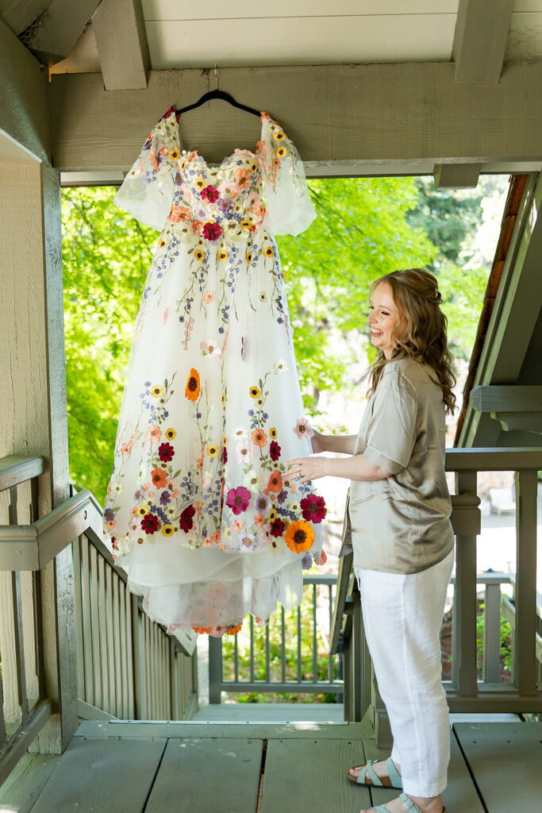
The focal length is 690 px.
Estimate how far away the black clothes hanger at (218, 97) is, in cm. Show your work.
Edges: (174, 112), (261, 112)
Physical span ~ 26.5 cm
Span in the image = 261 - 174 = 87 px
Distance from the camera = focal length * physical span / span in the image = 690 * 26.5 / 87 = 210.2 cm
